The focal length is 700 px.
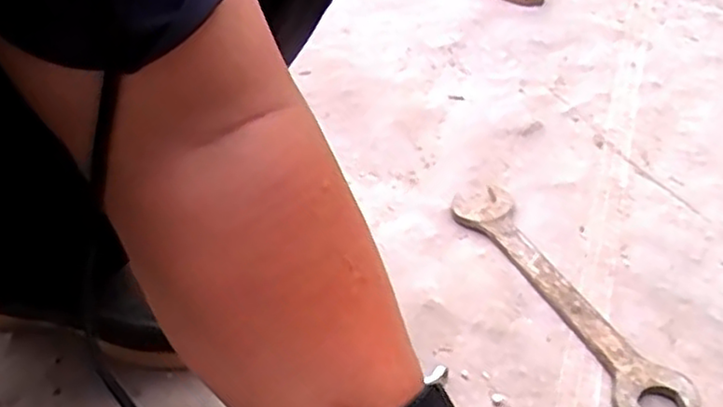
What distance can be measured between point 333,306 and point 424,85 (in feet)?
1.919

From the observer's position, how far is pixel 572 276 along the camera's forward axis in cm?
59.9

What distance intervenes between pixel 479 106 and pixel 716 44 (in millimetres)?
321

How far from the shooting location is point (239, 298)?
0.266 metres

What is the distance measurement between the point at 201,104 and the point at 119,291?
1.053ft

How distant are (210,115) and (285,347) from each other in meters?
0.091

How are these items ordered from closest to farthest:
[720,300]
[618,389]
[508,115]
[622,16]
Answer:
[618,389], [720,300], [508,115], [622,16]

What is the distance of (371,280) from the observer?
0.285 m

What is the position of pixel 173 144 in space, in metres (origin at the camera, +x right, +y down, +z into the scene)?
(-0.069, -0.022, 0.259)

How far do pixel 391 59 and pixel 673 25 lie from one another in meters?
0.369

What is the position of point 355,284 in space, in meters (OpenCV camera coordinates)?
(-0.002, 0.032, 0.278)

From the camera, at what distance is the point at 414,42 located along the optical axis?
0.892 metres

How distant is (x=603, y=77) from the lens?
0.799m

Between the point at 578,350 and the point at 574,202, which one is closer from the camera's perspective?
the point at 578,350

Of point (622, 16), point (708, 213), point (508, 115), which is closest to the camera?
point (708, 213)

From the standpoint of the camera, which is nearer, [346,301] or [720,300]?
[346,301]

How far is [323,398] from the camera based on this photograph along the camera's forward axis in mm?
268

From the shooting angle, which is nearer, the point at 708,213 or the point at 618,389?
the point at 618,389

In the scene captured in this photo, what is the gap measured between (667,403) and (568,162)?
274 millimetres

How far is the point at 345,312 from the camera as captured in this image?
0.274 metres

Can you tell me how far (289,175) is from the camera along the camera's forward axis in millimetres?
267

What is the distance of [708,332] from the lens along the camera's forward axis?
1.816 ft

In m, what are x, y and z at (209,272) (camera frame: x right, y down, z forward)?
(-0.057, 0.026, 0.265)
